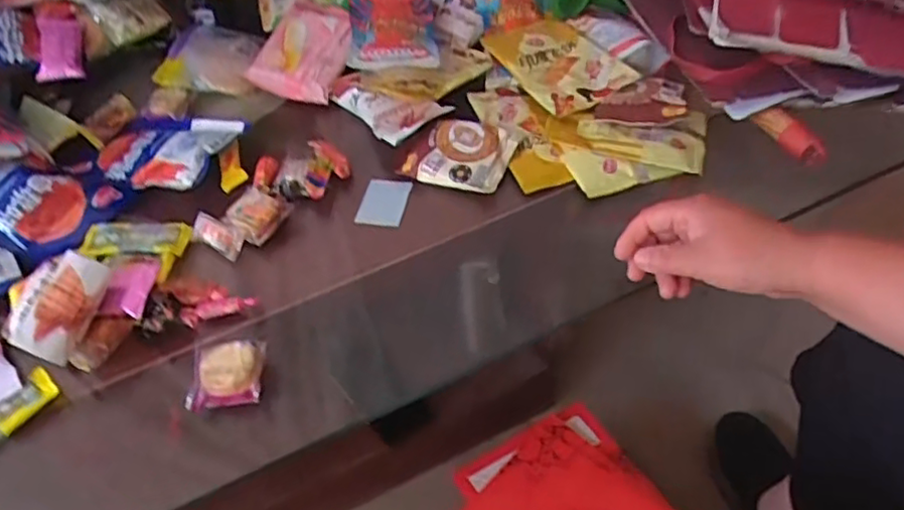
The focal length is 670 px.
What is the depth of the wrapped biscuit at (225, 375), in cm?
50.0
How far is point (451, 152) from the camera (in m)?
0.64
